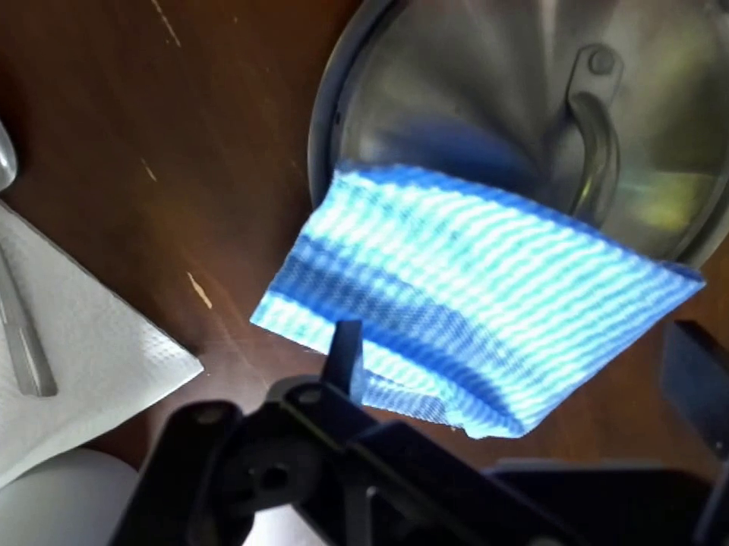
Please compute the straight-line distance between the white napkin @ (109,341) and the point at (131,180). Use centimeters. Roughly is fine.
8
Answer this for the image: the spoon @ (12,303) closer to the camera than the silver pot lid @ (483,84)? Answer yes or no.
no
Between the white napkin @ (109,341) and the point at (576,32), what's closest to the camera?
point at (576,32)
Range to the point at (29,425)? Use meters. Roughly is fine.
0.29
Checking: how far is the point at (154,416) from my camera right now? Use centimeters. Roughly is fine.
30
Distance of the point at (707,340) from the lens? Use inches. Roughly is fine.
5
